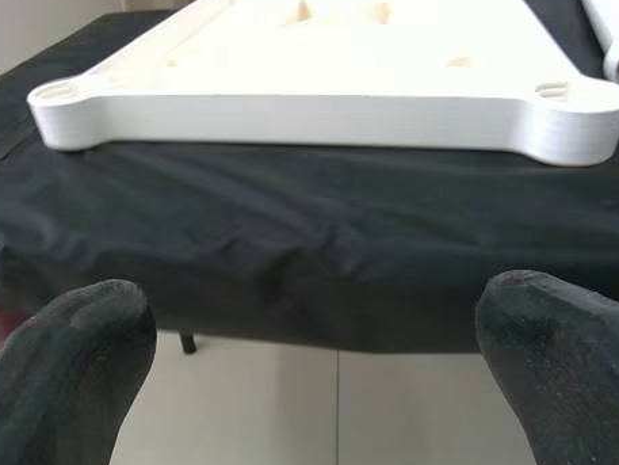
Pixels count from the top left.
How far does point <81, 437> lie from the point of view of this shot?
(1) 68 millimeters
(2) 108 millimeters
(1) 68 millimeters
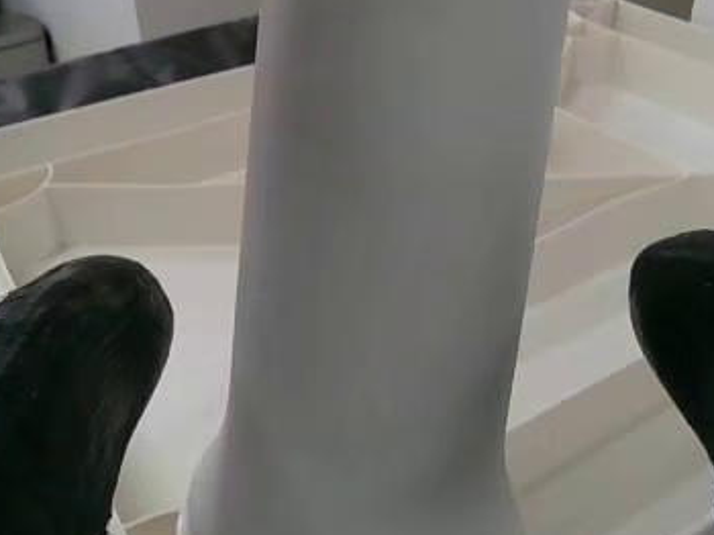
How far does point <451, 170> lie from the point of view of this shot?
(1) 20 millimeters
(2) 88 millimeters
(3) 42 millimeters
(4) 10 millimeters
(2) 88 millimeters
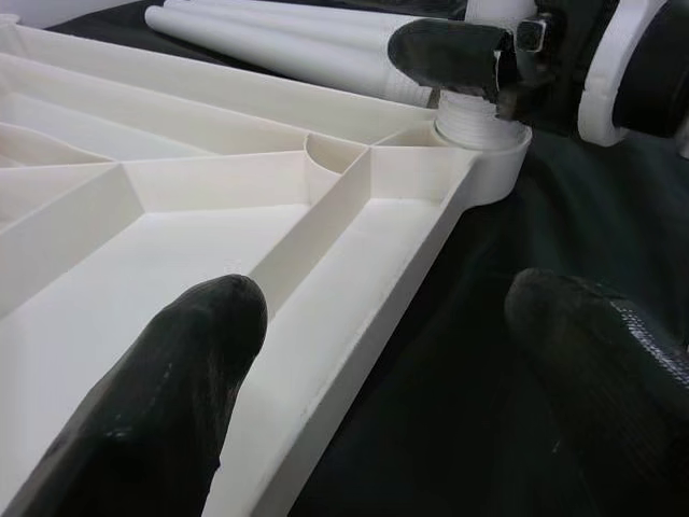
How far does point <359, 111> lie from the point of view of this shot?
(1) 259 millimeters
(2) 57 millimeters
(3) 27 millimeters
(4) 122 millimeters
(1) 259 millimeters
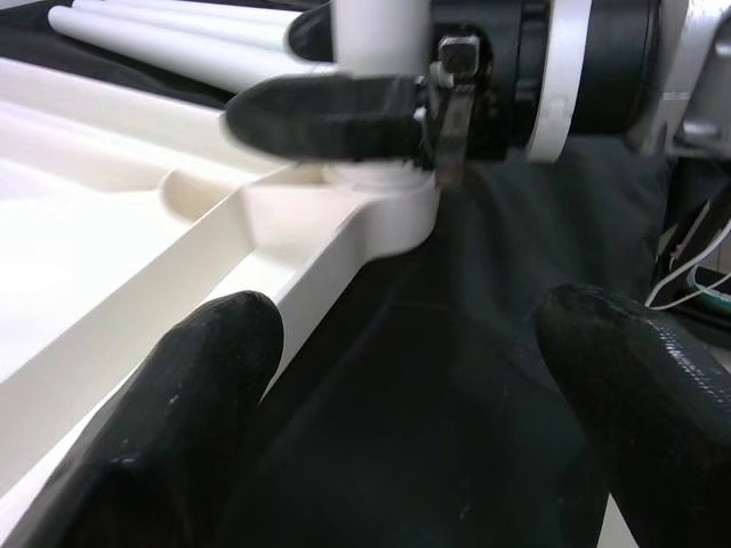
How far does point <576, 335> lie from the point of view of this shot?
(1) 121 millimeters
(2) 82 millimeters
(2) 82 millimeters
